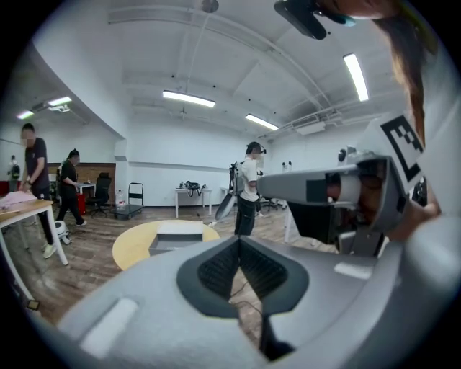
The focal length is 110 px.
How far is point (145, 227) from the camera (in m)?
0.550
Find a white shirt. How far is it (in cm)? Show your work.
Pixel: (248, 194)
Endpoints: (249, 157), (249, 200)
Span in the image = 200 - 157 = 43 px
Physical span ≈ 58.1 cm
Depth = focal length × physical span / span in the image = 110 × 58.1 / 43 = 148.6 cm
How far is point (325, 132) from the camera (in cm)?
257.9
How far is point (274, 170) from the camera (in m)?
4.417
